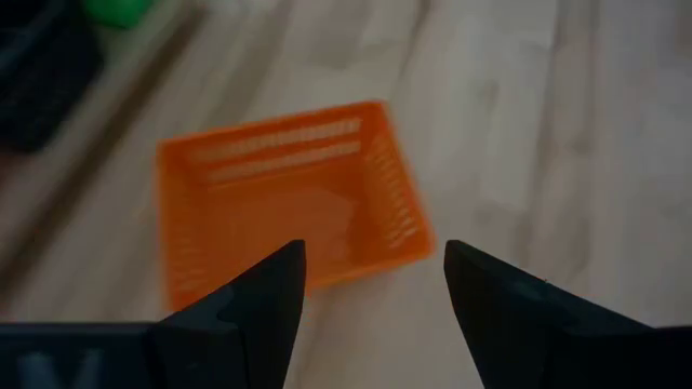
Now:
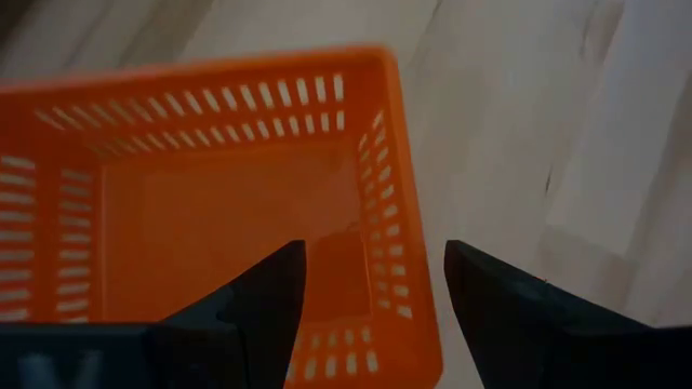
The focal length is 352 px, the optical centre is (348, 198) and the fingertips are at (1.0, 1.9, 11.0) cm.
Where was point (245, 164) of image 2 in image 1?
[298, 181]
